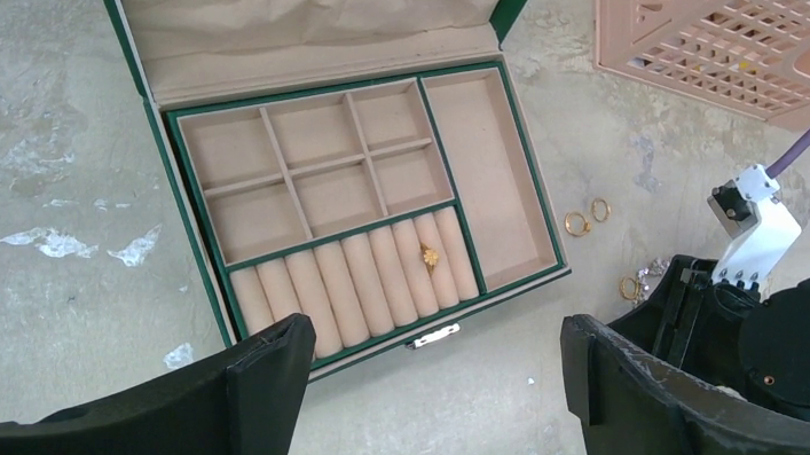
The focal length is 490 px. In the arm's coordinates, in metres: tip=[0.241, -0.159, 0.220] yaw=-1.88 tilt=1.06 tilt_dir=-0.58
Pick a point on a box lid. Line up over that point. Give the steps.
Box lid: at (234, 30)
Spot straight below the gripper: (337, 324)
Error right in the picture: about -0.067 m
Error up in the picture: about 0.148 m
Picture right, in the arm's axes = (cos(yaw), sin(yaw)) = (cos(-1.88), sin(-1.88)) = (-0.304, -0.953)
Picture up, in the arm's axes = (-sin(yaw), cos(yaw)) = (0.953, -0.304)
Move = error right * picture right + error up * picture up = -0.067 * (-0.304, -0.953) + 0.148 * (0.953, -0.304) = (0.161, 0.019) m
Target = tip + move = (0.241, -0.159) + (0.161, 0.019) = (0.402, -0.140) m
Distance to move = sqrt(0.161^2 + 0.019^2) = 0.162 m
Already lined up (within 0.02 m)? 0.162 >= 0.02, so no
